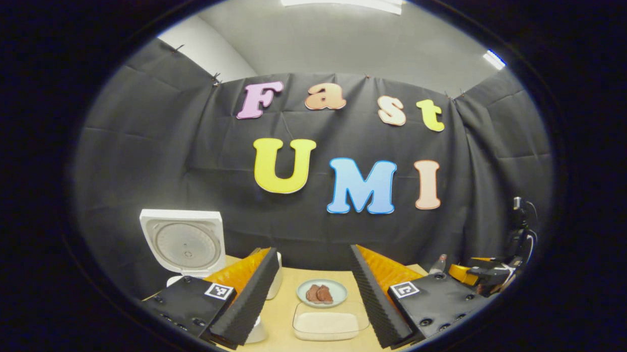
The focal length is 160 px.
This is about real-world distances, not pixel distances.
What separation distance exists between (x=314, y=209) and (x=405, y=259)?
649 mm

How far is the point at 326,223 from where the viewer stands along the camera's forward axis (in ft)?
2.668

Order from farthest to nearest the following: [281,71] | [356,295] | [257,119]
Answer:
1. [281,71]
2. [257,119]
3. [356,295]

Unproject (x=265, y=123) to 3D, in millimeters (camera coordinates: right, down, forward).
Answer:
(-293, -361, 900)

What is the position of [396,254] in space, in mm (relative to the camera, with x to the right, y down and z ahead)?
(477, 507, 726)

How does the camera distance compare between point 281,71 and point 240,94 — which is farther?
point 281,71

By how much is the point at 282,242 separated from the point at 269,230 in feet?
0.358

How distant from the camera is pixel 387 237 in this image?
0.754 meters

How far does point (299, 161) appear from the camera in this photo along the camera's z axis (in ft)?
2.768

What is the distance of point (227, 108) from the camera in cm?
93.5

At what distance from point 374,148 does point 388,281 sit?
2.707ft

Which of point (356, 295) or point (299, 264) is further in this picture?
point (299, 264)

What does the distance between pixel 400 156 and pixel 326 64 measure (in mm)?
2177

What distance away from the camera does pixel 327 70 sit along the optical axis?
2032 mm

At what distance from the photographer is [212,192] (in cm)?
84.9

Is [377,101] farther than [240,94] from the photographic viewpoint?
No

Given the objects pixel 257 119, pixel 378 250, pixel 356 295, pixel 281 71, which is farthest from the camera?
pixel 281 71

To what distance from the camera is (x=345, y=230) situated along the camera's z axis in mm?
801

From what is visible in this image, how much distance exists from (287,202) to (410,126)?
2.838 feet

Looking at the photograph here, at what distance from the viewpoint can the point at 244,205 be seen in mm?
842

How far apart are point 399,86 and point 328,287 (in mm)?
1413

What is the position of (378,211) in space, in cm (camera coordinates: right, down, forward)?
(34.8, 21.2, 78.4)

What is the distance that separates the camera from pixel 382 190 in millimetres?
789
